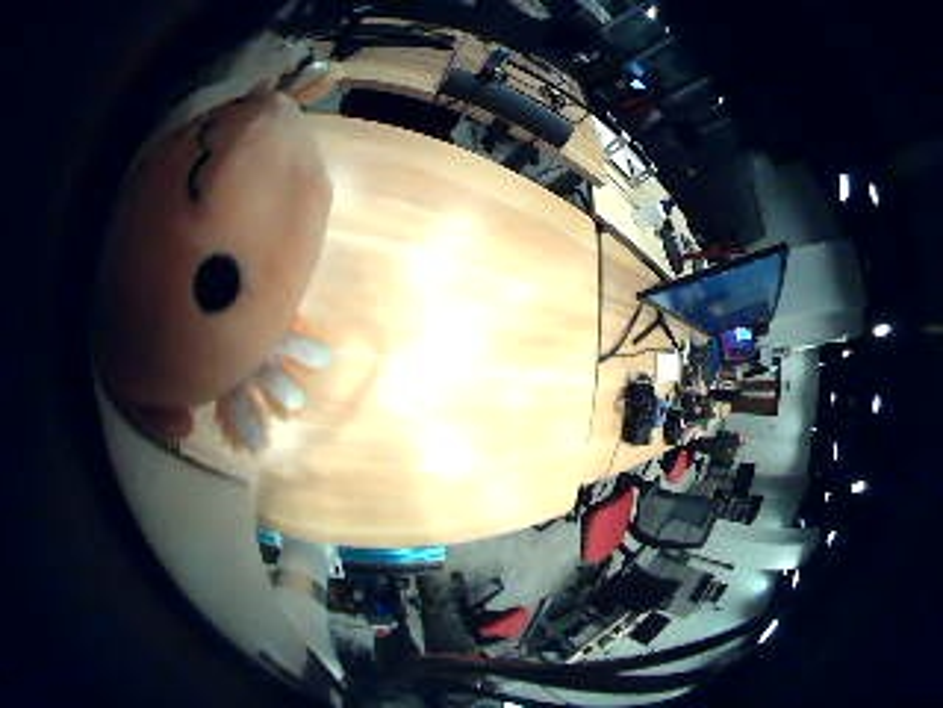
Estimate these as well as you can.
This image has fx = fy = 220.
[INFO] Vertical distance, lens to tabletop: 12.8 inches.
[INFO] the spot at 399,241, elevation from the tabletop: 0.0 inches.
